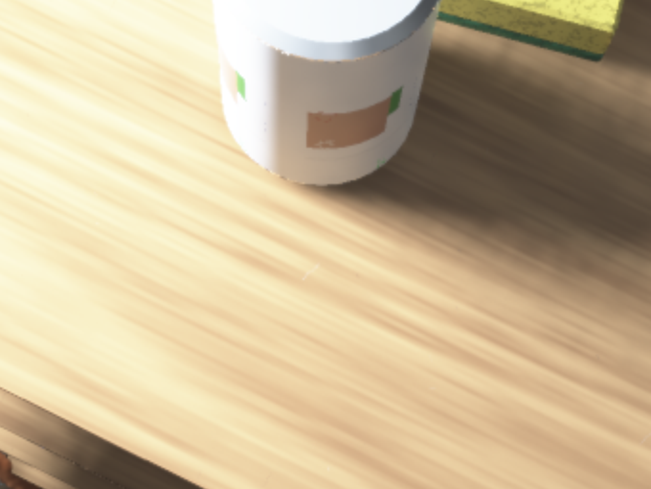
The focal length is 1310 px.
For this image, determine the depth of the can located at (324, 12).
0.401 m.
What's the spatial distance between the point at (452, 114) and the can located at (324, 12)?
0.124 m.
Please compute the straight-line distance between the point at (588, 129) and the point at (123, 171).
0.181 m.
